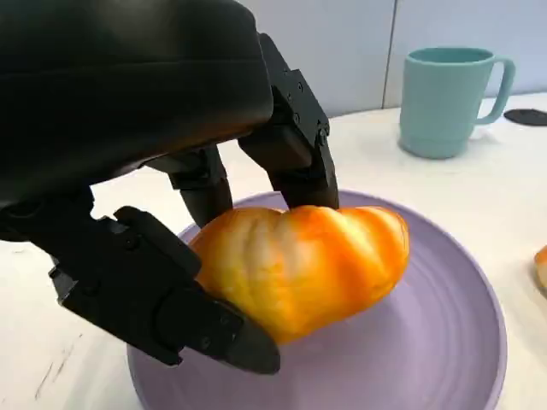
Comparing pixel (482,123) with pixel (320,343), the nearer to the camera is pixel (320,343).
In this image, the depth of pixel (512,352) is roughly 17 cm.
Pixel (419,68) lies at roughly 29 cm from the camera.
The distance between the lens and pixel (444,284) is 20 cm.
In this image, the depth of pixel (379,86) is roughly 44 cm.
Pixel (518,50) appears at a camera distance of 42 cm.
